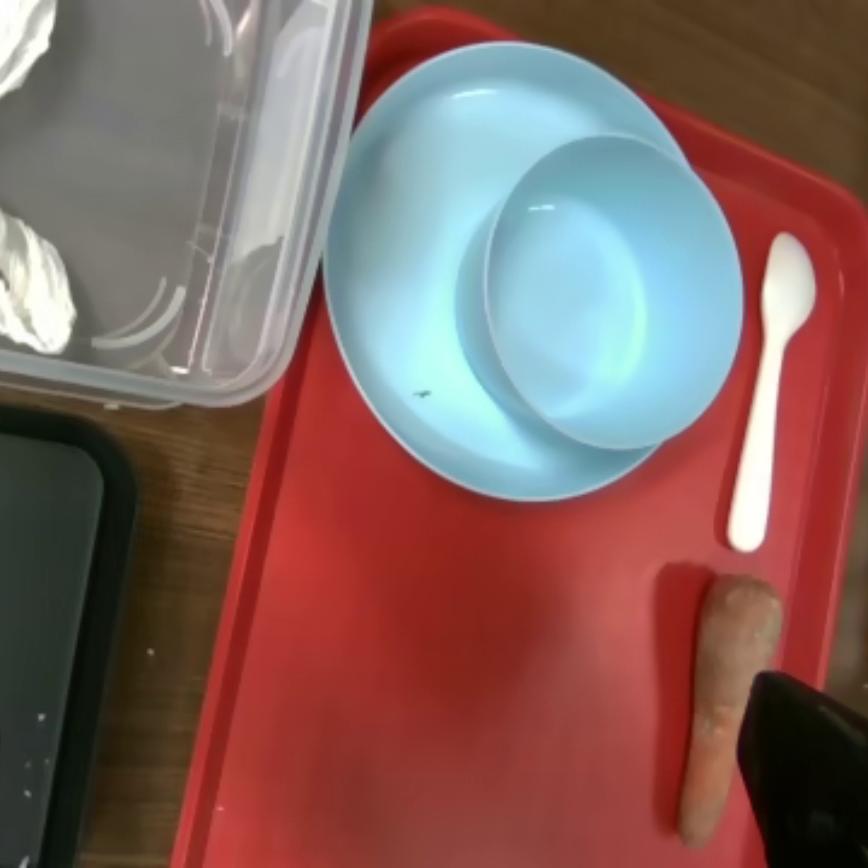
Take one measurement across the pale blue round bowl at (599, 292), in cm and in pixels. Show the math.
Physical size ≈ 12.1 cm
Edge pixels: (549, 423), (668, 154)
Apparent size = √((668 − 549)² + (423 − 154)²) = 294 px
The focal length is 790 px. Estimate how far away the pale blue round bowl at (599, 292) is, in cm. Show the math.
Distance = focal length × physical size ÷ apparent size = 790 × 12.1 ÷ 294 = 32.5 cm
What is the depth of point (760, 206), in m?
0.380
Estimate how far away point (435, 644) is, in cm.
32.4
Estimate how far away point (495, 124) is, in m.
0.328
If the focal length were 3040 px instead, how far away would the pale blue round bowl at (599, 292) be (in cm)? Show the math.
Distance = focal length × physical size ÷ apparent size = 3040 × 12.1 ÷ 294 = 125.1 cm
